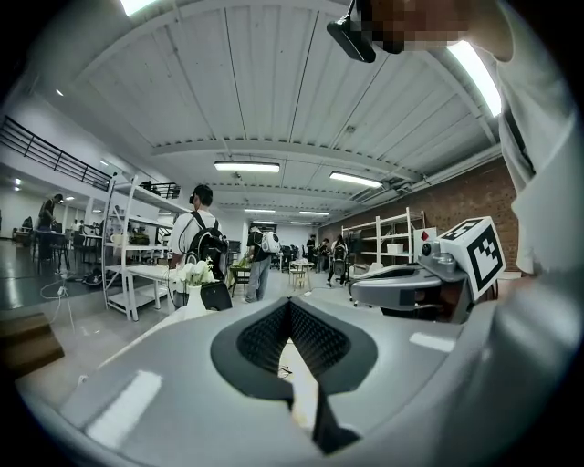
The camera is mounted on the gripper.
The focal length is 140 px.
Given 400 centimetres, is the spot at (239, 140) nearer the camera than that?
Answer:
yep
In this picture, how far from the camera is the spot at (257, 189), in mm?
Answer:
4009 millimetres
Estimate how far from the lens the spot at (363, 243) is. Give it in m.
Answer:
4.208 metres
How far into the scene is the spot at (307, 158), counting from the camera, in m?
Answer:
2.608 metres
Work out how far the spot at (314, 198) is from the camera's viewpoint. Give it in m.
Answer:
4.541 metres
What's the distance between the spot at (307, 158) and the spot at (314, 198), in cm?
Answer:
203.9 centimetres
